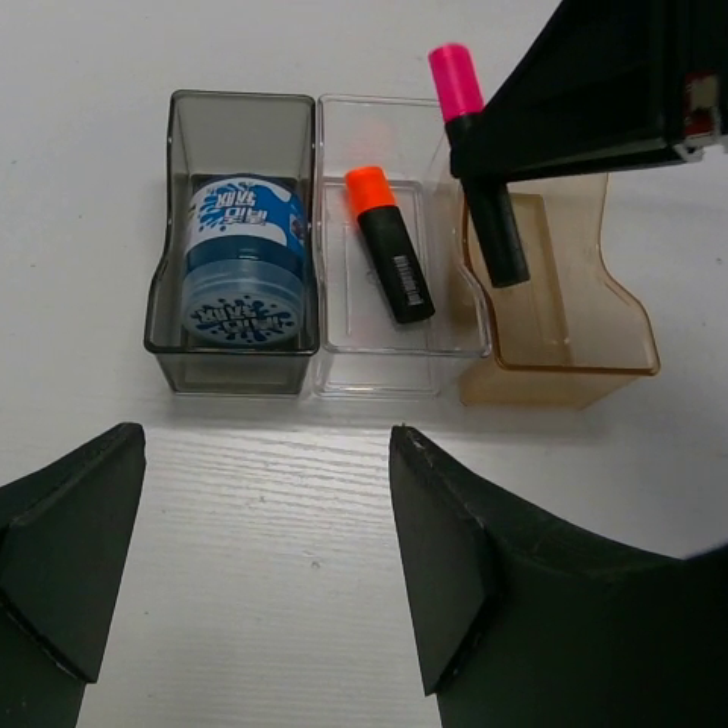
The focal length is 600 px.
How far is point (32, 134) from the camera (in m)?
0.394
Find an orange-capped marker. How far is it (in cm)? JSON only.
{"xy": [376, 211], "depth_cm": 35.9}
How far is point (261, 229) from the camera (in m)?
0.294
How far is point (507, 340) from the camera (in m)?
0.352
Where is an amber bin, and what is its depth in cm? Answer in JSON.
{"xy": [572, 334], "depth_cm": 35.3}
